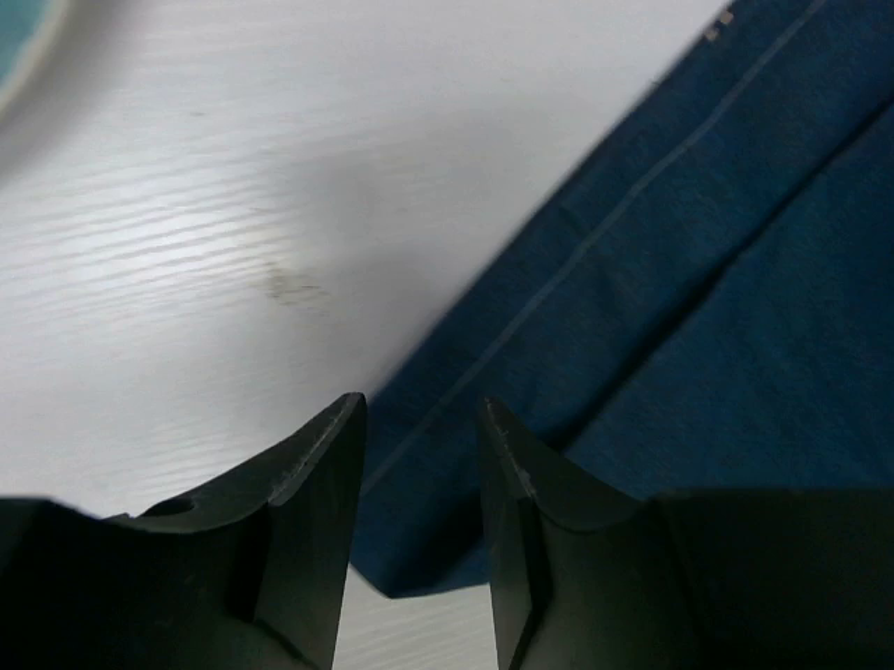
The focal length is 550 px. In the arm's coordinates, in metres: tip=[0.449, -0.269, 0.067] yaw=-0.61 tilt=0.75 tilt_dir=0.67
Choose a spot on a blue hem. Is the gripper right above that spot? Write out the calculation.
Blue hem: at (727, 279)
Going straight down, the gripper lands at: (398, 376)
Offset right in the picture ≈ 0.124 m
Offset up in the picture ≈ 0.032 m
Picture right, in the arm's axes = (cos(yaw), sin(yaw)) = (cos(-0.61), sin(-0.61)) = (0.820, -0.573)
Picture up, in the arm's axes = (-sin(yaw), cos(yaw)) = (0.573, 0.820)
Move = offset right × picture right + offset up × picture up = 0.124 × (0.820, -0.573) + 0.032 × (0.573, 0.820) = (0.120, -0.045) m
New position = tip + move = (0.449, -0.269) + (0.120, -0.045) = (0.569, -0.314) m
Length of the move = √(0.120² + (-0.045)²) = 0.128 m
Lined up (within 0.02 m)? 0.128 ≥ 0.02, so no
